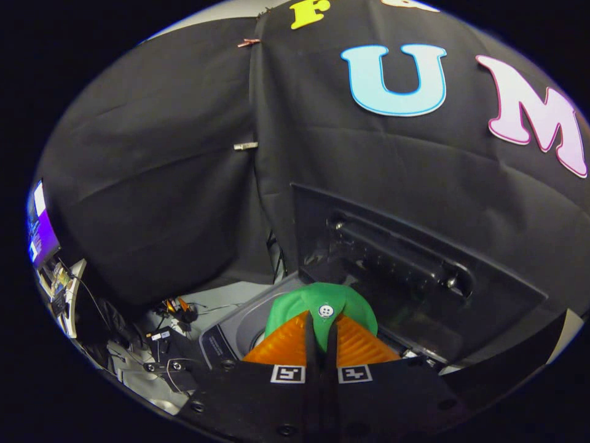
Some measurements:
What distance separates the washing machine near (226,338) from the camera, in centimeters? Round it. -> 29 cm.
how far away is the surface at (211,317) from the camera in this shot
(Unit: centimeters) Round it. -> 103 cm.
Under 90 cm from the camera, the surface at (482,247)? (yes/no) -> Yes.
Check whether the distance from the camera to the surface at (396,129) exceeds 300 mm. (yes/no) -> Yes.
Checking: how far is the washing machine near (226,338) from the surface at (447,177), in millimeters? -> 639 mm.
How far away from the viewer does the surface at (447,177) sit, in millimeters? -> 389 mm.
